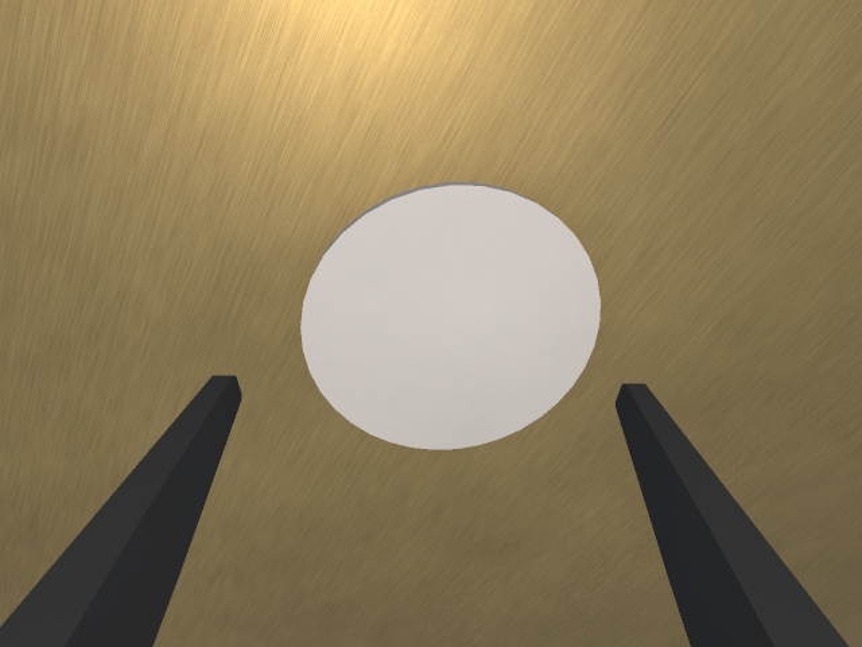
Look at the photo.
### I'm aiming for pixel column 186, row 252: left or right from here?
left

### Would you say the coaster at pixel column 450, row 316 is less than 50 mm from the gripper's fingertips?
Yep

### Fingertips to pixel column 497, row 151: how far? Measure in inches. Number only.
2.6

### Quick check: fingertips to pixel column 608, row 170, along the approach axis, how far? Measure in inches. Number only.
1.5

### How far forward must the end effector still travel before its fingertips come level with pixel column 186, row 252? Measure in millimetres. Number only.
23

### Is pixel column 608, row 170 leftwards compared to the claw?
Nope

